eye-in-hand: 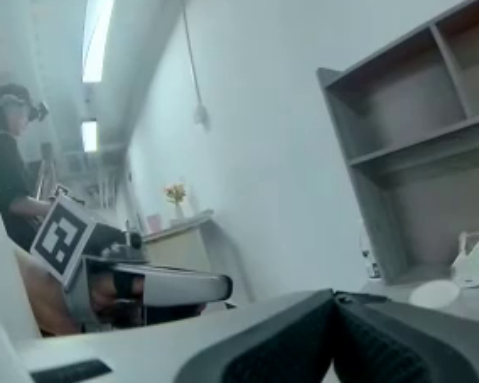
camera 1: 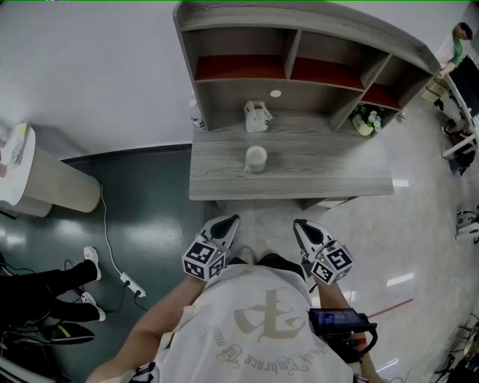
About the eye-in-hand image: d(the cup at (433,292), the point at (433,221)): 31.4cm.
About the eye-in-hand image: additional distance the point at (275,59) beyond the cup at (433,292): 63.4cm.
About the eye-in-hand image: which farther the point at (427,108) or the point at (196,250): The point at (196,250).
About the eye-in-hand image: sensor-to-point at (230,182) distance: 146.6cm.
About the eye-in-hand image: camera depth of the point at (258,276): 144.2cm.
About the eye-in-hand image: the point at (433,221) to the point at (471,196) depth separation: 9.9cm.
